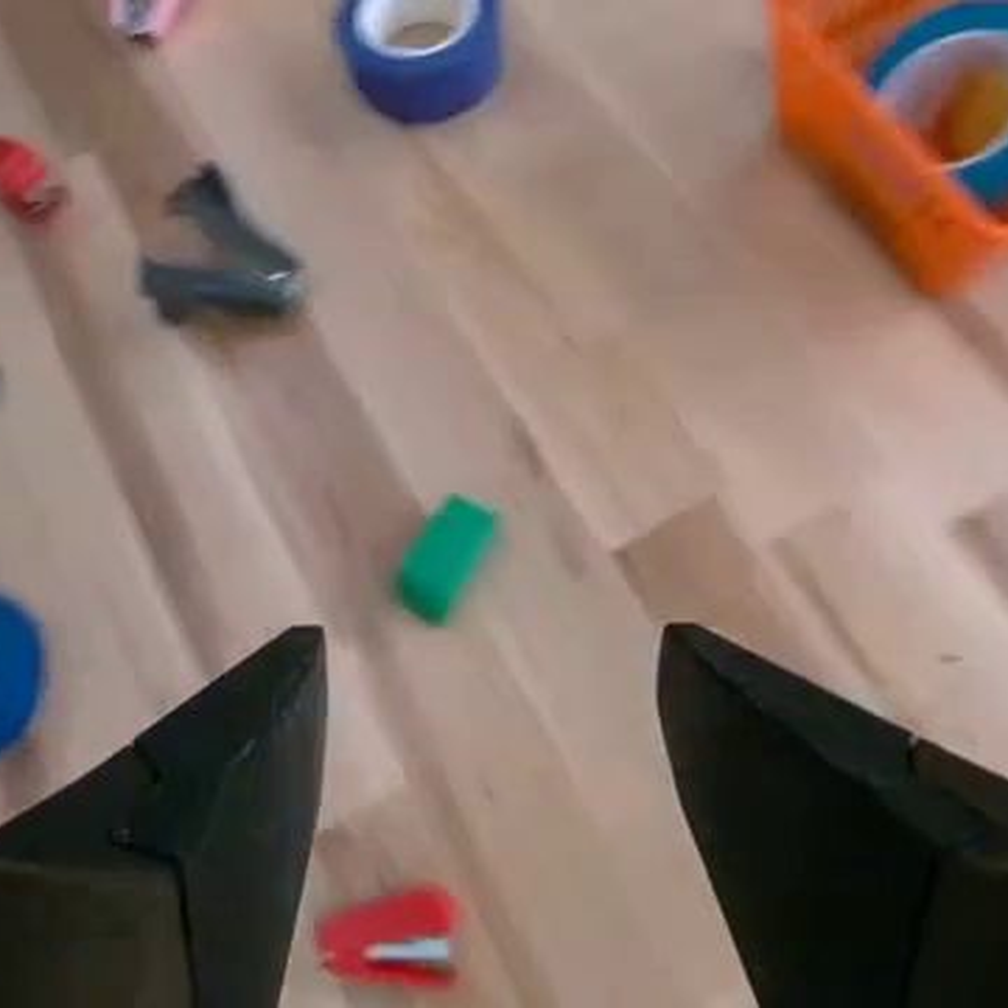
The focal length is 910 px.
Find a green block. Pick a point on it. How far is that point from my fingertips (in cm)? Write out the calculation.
Where the fingertips would meet: at (508, 661), depth ≈ 10.9 cm
Green block: at (452, 555), depth ≈ 27.4 cm
Forward = object depth - fingertip depth = 27.4 - 10.9 = 16.5 cm
Right of the fingertips ≈ -0.1 cm
Down from the fingertips ≈ -0.4 cm
Distance = sqrt(forward^2 + right^2 + down^2) = sqrt(16.5^2 + (-0.1)^2 + (-0.4)^2) = 16.5 cm
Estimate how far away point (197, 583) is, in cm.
30.2
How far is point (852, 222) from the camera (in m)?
0.31
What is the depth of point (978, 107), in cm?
27.8
